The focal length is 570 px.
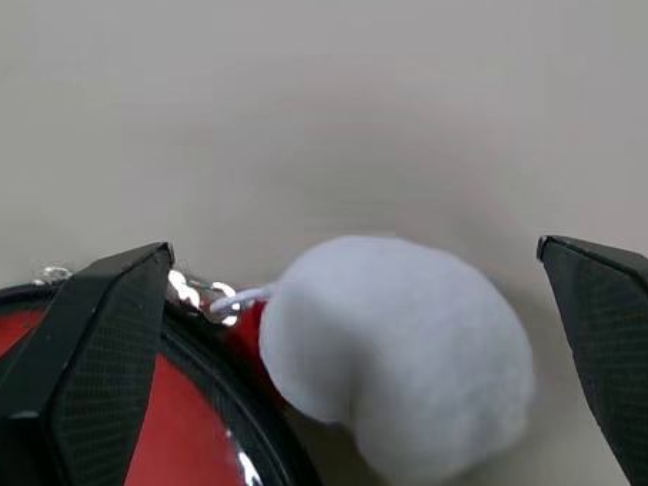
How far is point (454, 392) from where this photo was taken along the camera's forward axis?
0.411 feet

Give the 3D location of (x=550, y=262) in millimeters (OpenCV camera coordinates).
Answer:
(43, 4, 107)

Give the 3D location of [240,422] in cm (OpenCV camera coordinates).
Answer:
(-2.1, 4.5, 14.1)

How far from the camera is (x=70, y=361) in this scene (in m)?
0.064

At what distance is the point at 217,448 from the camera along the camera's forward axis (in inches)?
5.71

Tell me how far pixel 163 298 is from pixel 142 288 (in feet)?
0.041

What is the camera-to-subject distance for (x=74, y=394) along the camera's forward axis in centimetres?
6.4

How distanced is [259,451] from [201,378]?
23 millimetres

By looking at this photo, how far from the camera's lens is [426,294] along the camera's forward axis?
13.2 centimetres

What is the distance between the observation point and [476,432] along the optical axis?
12.6 centimetres

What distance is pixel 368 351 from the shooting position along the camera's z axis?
130mm

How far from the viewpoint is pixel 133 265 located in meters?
0.086

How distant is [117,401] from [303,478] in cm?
7.1

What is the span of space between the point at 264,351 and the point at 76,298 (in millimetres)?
76

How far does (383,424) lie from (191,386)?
51 mm

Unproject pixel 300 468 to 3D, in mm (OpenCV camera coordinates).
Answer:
(-5, 53, 134)

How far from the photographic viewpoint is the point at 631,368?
3.14 inches

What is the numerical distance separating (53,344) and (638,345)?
0.076m
